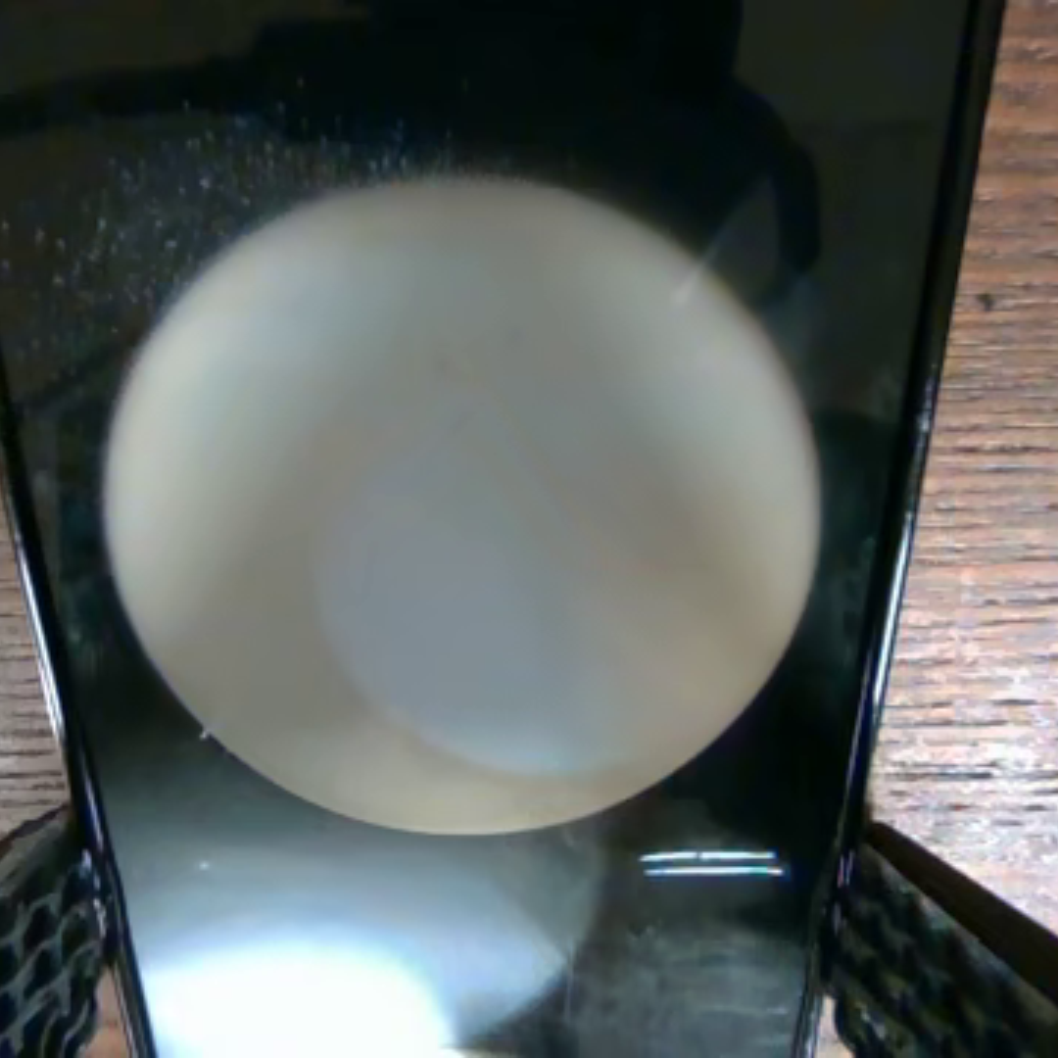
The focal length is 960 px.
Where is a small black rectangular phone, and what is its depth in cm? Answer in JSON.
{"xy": [142, 121], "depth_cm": 6.8}
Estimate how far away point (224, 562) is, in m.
0.076
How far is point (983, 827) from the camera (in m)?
0.095
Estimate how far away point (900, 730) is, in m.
0.091
